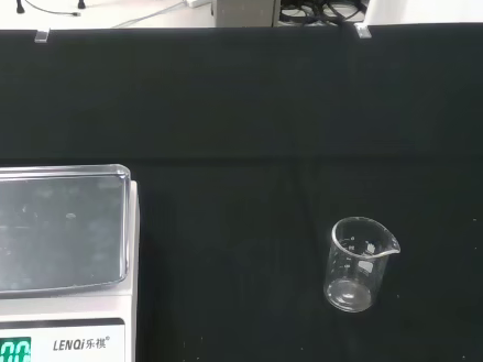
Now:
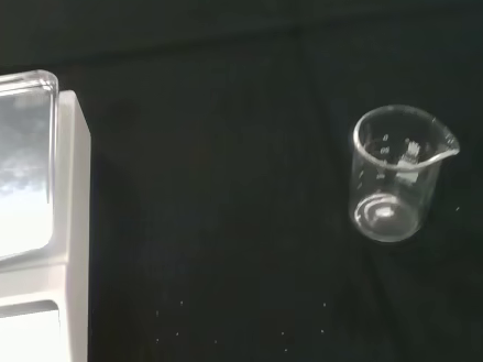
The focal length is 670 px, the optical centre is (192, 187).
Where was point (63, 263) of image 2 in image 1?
[129, 295]
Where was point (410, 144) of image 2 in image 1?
[369, 245]
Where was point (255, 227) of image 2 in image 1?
[256, 292]
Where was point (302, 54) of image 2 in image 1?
[296, 176]
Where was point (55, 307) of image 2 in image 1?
[122, 323]
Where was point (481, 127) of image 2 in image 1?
[419, 242]
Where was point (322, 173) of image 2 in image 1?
[306, 260]
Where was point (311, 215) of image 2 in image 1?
[297, 288]
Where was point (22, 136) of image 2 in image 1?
[103, 207]
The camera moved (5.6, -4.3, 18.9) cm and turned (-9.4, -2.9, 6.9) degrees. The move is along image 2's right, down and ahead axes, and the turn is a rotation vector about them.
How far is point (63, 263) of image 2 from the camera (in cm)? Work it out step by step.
In image 1: (129, 295)
Lens distortion: small
Without the rotation = (129, 295) rotated by (9.4, 2.9, -6.9) degrees = (170, 189)
Disparity in x = 170 − 63 = 107 px
Pixels from centre = 170 − 192 = -22 px
Depth = (focal length × move right − pixels from centre × move ahead) ÷ disparity = (670 × 5.6 − (-22) × 18.9) ÷ 107 = (3752 − (-415.8)) ÷ 107 = 4167.8 ÷ 107 = 39.0 cm
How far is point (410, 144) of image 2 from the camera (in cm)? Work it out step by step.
In image 1: (369, 245)
Lens distortion: small
Without the rotation = (369, 245) rotated by (9.4, 2.9, -6.9) degrees = (405, 111)
Disparity in y = 111 − 144 = -33 px
Pixels from centre = 111 − 187 = -76 px
Depth = (focal length × move down − pixels from centre × move ahead) ÷ disparity = (670 × (-4.3) − (-76) × 18.9) ÷ (-33) = (-2881 − (-1436.4)) ÷ (-33) = -1444.6 ÷ (-33) = 43.8 cm
